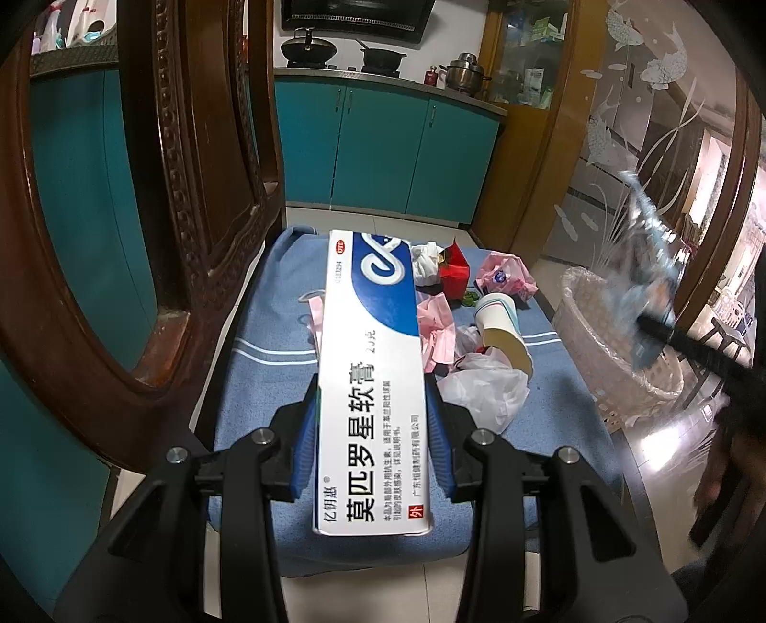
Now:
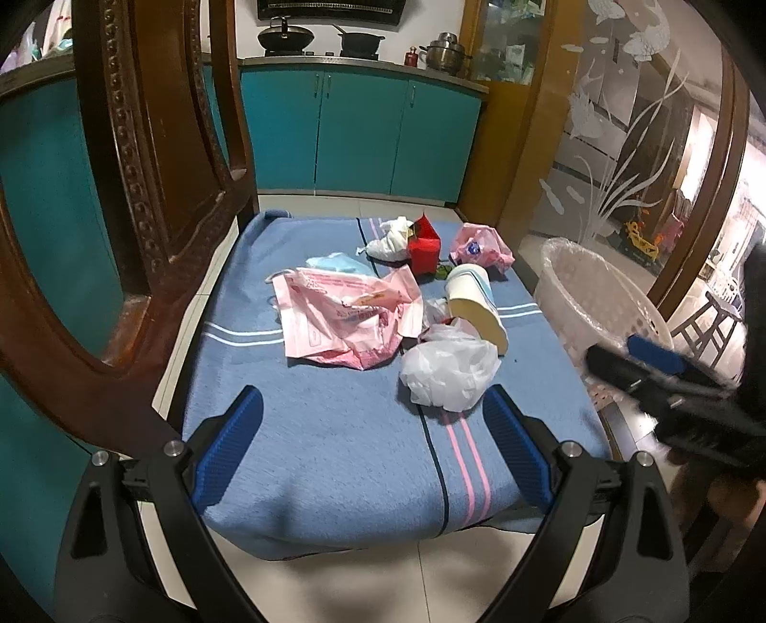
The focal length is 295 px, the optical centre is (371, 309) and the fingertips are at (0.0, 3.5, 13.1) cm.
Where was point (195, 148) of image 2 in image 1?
[234, 157]
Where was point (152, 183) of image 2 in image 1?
[193, 191]
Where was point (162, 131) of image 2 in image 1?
[205, 136]
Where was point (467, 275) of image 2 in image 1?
[498, 305]
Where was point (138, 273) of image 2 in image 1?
[175, 285]
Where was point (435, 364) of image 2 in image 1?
[472, 392]
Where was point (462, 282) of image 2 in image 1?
[494, 311]
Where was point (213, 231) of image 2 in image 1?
[248, 245]
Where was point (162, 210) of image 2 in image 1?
[202, 219]
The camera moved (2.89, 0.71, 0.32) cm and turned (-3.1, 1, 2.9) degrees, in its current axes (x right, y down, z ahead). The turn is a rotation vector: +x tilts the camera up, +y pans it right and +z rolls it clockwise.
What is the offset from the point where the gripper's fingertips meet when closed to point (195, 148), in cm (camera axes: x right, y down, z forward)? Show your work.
In image 1: (234, 157)
Lens distortion: too large to triangulate
Estimated depth ≈ 21.2 cm
Right of the camera ≈ -16.7 cm
Down from the camera ≈ -15.3 cm
Offset = (right, down, depth) - fingertips = (-16.7, -15.3, 21.2) - (0.0, 3.5, 13.1) = (-16.7, -18.8, 8.1) cm
Between the fingers? no
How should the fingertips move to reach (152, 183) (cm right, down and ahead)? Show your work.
In image 1: (193, 191)
Lens distortion: too large to triangulate
Estimated depth ≈ 14.9 cm
Right of the camera ≈ -15.3 cm
Down from the camera ≈ -8.8 cm
Offset = (right, down, depth) - fingertips = (-15.3, -8.8, 14.9) - (0.0, 3.5, 13.1) = (-15.3, -12.3, 1.8) cm
Between the fingers? no
